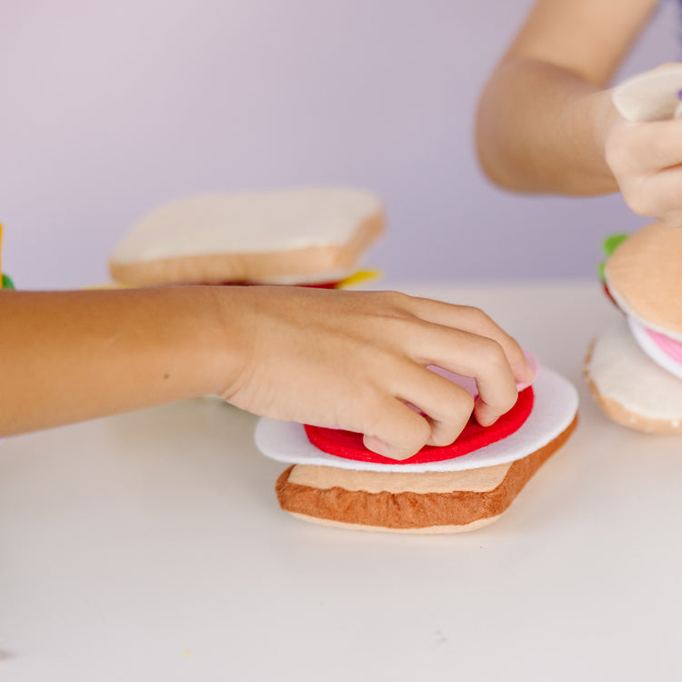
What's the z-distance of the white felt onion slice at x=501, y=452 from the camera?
approx. 20.3 inches
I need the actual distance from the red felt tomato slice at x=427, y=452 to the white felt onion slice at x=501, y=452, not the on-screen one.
approx. 1.1 inches
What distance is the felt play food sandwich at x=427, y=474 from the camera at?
approx. 20.5 inches
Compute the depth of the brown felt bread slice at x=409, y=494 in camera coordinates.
approx. 20.2 inches
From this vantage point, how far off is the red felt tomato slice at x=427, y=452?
approx. 20.2 inches
